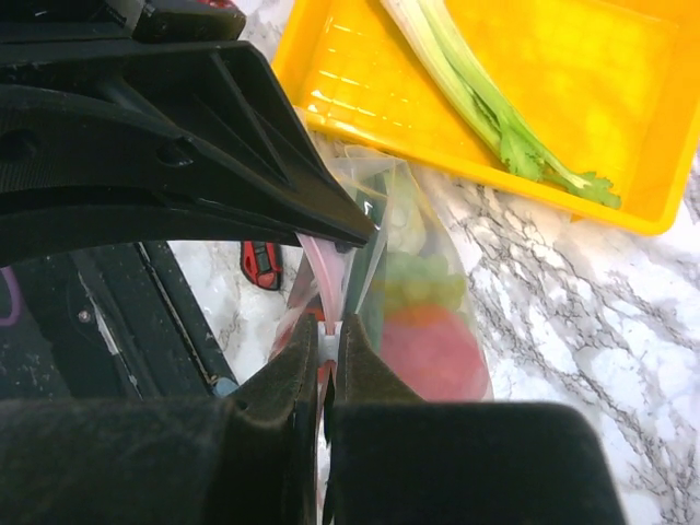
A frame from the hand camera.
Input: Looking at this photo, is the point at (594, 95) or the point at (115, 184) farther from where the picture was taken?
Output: My answer is the point at (594, 95).
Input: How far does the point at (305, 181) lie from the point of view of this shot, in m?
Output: Roughly 0.147 m from the viewpoint.
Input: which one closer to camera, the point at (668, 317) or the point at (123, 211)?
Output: The point at (123, 211) is the nearer one.
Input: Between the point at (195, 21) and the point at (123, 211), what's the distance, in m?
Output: approx 0.057 m
